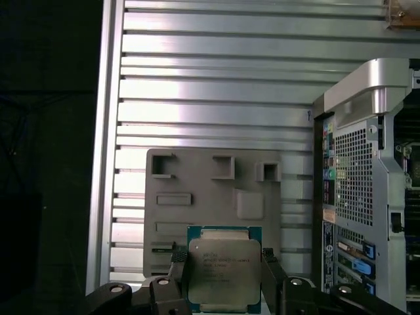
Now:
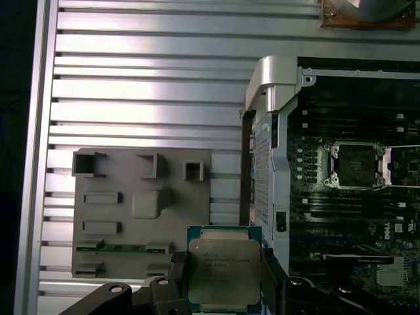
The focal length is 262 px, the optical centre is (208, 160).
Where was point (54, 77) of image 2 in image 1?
[120, 78]
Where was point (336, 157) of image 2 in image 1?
[408, 158]
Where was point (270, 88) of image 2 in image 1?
[377, 90]
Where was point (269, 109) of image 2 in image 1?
[376, 111]
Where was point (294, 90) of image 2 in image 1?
[405, 92]
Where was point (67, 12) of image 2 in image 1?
[132, 13]
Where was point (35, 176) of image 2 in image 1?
[104, 176]
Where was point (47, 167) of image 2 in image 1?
[115, 167]
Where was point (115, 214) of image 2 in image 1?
[187, 215]
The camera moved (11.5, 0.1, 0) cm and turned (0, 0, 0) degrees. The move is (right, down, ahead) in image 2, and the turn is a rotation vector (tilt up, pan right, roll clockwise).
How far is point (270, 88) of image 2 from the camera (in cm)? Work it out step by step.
Match in image 1: (377, 90)
Lens distortion: small
Without the rotation = (377, 90) rotated by (0, 0, 0) degrees = (377, 90)
Parallax in x = 377 − 270 = 107 px
Pixels from centre = 377 − 208 = 169 px
Depth = (focal length × move right − pixels from centre × move ahead) / parallax = (262 × 11.5 − 169 × 0) / 107 = (3013 − 0) / 107 = 3013 / 107 = 28.2 cm
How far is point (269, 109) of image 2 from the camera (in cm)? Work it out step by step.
Match in image 1: (376, 111)
Lens distortion: small
Without the rotation = (376, 111) rotated by (0, 0, 0) degrees = (376, 111)
Parallax in x = 376 − 269 = 107 px
Pixels from centre = 376 − 208 = 168 px
Depth = (focal length × move right − pixels from centre × move ahead) / parallax = (262 × 11.5 − 168 × 0) / 107 = (3013 − 0) / 107 = 3013 / 107 = 28.2 cm
